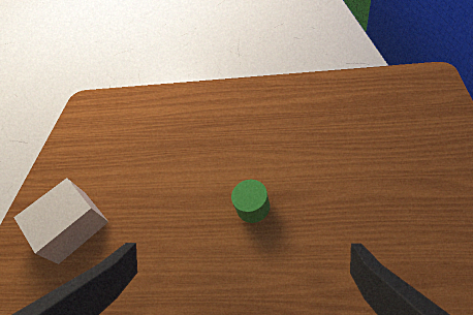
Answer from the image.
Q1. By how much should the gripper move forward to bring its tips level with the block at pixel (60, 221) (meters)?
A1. 0.095 meters.

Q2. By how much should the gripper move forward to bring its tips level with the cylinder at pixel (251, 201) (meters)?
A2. 0.093 meters.

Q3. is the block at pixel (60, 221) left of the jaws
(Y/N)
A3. Y.

